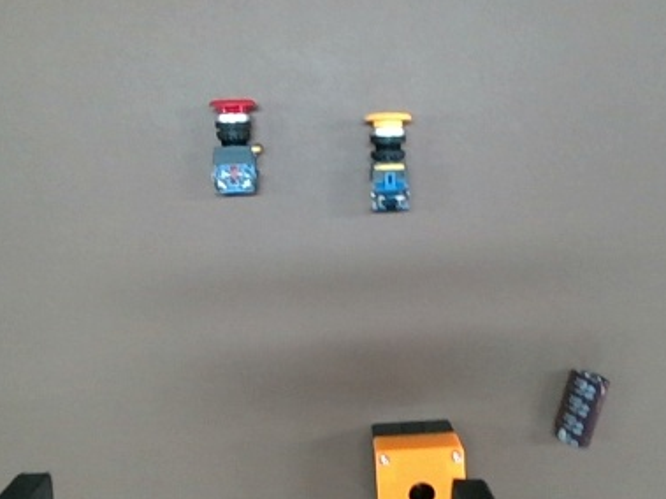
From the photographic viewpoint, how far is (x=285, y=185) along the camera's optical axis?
59.0 centimetres

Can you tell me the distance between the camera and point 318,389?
0.613 m

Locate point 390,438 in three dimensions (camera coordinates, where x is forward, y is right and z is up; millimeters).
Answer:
(586, 49, -162)

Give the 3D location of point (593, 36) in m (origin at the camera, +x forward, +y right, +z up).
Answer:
(0.575, 0.217, 0.178)

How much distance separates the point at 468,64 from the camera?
577 millimetres

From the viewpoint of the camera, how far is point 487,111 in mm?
582

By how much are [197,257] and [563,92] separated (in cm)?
34.4

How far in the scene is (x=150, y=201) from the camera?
590 mm

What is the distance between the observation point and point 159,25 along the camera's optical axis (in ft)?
1.874

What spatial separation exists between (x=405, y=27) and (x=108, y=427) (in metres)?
0.444

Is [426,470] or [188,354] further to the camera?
[188,354]

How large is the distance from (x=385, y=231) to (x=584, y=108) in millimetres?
197

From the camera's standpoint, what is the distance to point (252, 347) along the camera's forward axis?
608mm

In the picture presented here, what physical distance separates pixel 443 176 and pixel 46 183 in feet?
1.139

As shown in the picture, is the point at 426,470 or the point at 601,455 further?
the point at 601,455

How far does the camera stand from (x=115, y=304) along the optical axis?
60.2cm

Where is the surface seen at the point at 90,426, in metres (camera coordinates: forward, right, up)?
(0.617, -0.224, -0.163)

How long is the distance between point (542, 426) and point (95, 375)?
40.7cm

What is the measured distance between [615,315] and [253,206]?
0.331m

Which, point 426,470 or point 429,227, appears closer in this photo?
point 426,470

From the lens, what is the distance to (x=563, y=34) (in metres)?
0.575
